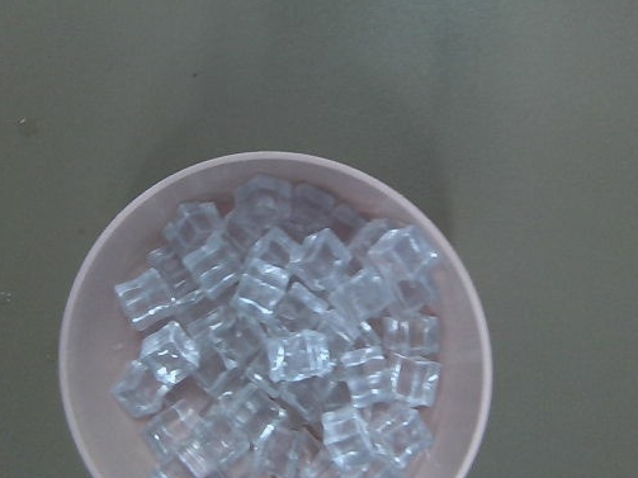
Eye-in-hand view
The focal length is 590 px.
<question>Tell me how far into the scene the point at (388, 468) sits, measured from the camera.</question>
<answer>11.7 inches</answer>
<question>i need the depth for the point at (557, 282)</question>
<answer>13.9 inches</answer>
<question>What is the depth value of the point at (41, 290)?</question>
<answer>14.6 inches</answer>
<question>Depth to the point at (566, 382), please.</question>
<answer>13.9 inches</answer>
<question>Need depth of the point at (124, 331) from the camera.</question>
<answer>12.3 inches</answer>
